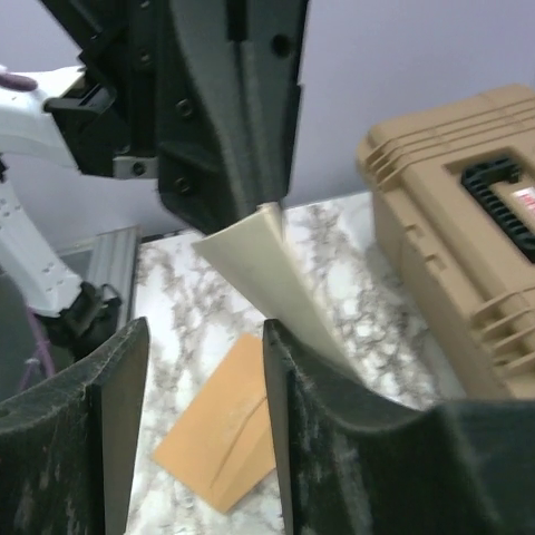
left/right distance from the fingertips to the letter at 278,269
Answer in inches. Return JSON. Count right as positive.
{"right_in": 0.9}
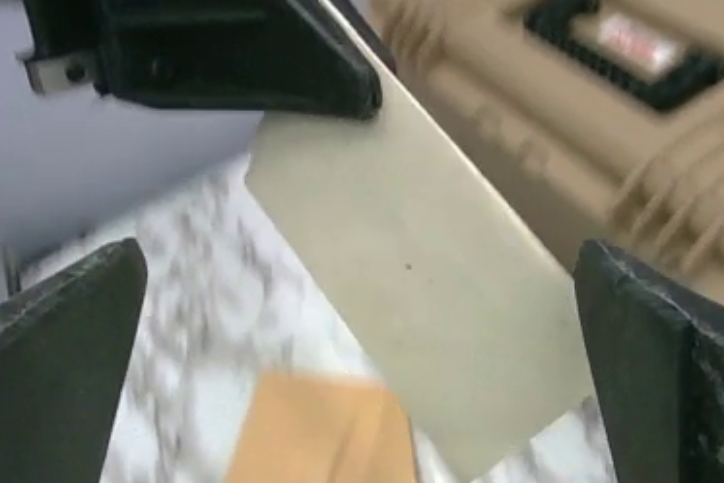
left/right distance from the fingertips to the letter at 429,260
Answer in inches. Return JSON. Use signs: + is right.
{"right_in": 0.7}
